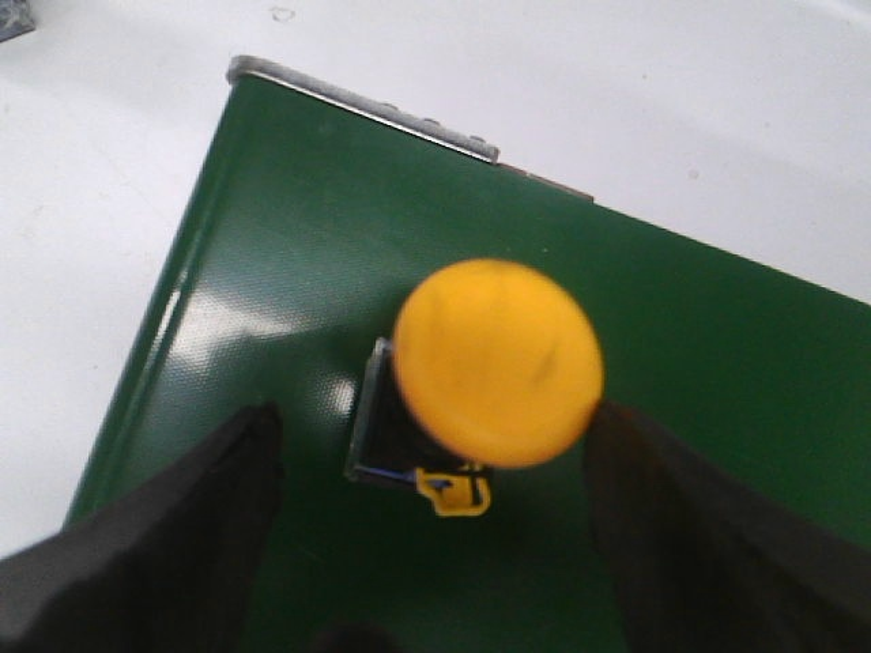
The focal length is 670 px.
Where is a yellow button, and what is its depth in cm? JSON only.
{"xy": [497, 357], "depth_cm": 13.0}
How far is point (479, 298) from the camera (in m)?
0.133
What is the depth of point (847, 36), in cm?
30.5
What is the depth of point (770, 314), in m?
0.208
